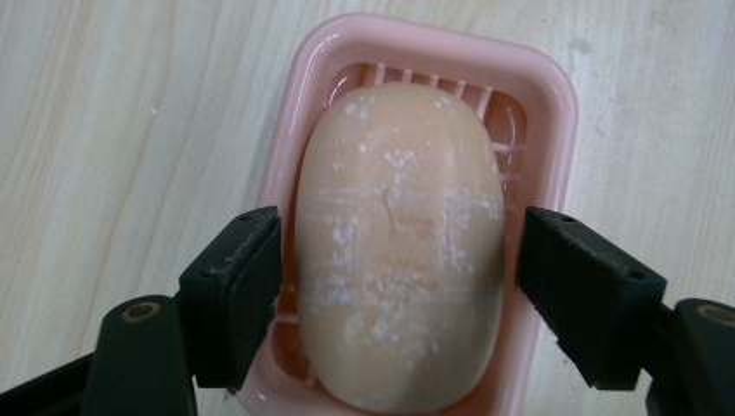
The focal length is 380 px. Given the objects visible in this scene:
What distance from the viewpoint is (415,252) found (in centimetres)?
8.4

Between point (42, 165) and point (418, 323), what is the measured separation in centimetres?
15.4

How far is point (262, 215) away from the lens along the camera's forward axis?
0.291 ft

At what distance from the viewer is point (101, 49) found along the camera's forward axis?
0.473ft

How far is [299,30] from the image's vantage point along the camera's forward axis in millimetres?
143

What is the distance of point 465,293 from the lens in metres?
0.085

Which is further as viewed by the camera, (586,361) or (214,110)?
(214,110)

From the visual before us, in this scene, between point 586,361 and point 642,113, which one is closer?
point 586,361

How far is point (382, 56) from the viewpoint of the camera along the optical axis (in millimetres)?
122

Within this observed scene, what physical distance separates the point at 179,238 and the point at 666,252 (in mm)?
180

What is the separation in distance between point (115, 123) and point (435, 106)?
0.124 meters

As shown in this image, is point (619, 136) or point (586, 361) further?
point (619, 136)

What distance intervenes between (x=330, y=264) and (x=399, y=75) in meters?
0.070

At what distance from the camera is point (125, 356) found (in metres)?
0.054

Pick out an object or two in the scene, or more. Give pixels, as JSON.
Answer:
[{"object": "pink ribbed plastic soap dish", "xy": [555, 94]}]

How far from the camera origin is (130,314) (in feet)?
0.210

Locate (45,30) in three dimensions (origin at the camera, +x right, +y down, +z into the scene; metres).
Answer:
(-0.124, -0.069, 0.145)

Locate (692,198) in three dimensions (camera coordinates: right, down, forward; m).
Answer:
(0.120, -0.003, 0.136)
